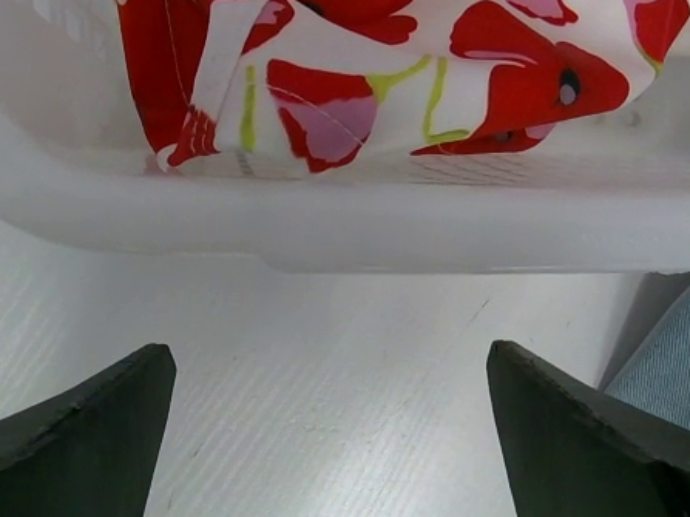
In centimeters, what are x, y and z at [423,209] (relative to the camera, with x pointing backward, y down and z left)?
(-11.7, -0.9, -1.5)

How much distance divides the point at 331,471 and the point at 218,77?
6.04 inches

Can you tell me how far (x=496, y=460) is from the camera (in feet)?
0.751

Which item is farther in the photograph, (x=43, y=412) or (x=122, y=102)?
(x=122, y=102)

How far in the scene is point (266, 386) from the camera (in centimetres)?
21.1

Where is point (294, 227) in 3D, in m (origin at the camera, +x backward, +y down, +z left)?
(-0.110, -0.006, 0.009)

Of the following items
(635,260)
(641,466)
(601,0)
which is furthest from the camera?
(601,0)

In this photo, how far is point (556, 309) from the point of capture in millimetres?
234

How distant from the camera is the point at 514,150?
0.205 metres

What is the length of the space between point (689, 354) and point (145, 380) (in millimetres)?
211

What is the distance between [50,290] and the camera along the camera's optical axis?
0.197 metres

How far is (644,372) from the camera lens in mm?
239

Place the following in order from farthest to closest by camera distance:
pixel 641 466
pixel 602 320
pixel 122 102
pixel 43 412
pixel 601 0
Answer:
pixel 602 320 > pixel 601 0 > pixel 122 102 > pixel 43 412 > pixel 641 466

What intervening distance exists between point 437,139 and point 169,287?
0.374 ft

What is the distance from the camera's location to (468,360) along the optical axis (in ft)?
0.743

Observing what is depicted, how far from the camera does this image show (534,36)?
158 mm

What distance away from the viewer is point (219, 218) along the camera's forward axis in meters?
0.107

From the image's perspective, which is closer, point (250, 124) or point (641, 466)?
point (641, 466)

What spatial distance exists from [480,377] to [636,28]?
128 mm

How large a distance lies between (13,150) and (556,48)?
0.130 metres

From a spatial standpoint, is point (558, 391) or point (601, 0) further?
point (601, 0)

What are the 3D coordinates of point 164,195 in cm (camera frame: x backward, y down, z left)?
(-10.5, -1.1, 3.2)
